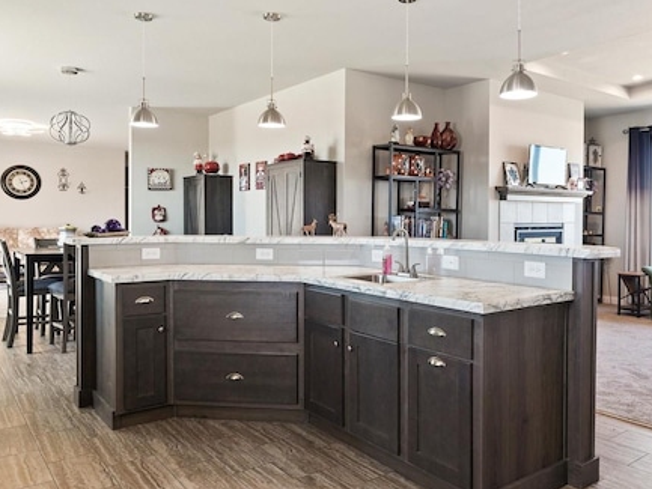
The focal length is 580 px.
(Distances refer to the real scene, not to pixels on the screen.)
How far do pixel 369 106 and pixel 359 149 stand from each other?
1.58ft

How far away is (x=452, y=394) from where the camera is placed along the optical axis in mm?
2548

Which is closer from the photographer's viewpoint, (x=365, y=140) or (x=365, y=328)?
(x=365, y=328)

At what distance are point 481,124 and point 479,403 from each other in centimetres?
441

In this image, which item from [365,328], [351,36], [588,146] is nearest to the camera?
[365,328]

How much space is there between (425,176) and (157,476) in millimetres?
4102

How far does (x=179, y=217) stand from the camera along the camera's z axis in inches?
342

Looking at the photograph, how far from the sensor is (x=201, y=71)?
6050mm

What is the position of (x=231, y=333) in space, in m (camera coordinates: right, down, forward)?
(-0.57, 0.54, 3.63)

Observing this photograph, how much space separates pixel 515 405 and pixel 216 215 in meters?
6.07

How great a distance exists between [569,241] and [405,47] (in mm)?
3737

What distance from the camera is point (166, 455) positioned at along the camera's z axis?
321cm

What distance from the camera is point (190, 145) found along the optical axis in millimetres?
8595

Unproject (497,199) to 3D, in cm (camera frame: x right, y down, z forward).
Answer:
(190, -50, 625)

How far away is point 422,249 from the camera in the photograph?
360 centimetres

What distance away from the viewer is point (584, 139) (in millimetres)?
8207

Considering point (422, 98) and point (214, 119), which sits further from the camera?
point (214, 119)

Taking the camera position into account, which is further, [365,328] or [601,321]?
[601,321]

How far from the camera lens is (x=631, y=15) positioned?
412cm

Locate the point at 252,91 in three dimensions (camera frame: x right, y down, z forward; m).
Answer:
(-0.86, -1.83, 6.93)

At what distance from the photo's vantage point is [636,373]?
447 cm

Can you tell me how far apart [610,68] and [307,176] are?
3.54m

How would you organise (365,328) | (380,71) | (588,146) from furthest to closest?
1. (588,146)
2. (380,71)
3. (365,328)
